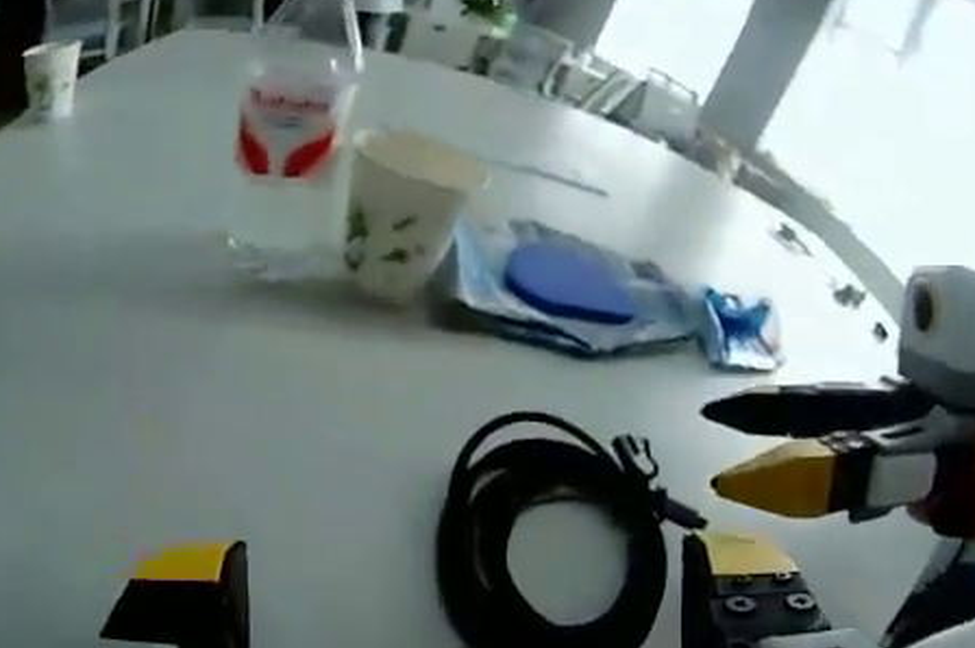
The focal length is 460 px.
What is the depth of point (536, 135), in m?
0.656
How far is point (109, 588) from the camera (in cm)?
10.9
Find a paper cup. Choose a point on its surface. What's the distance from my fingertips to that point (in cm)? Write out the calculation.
Where the fingertips would meet: at (442, 527), depth: about 12.4 cm
Paper cup: at (403, 209), depth: about 20.9 cm
Ahead = object depth - fingertip depth = 20.9 - 12.4 = 8.5 cm
Right of the fingertips: about -2.0 cm
Down from the fingertips: about -11.6 cm
Straight-line distance = sqrt(ahead^2 + right^2 + down^2) = sqrt(8.5^2 + (-2.0)^2 + (-11.6)^2) = 14.5 cm
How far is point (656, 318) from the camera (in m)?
0.330
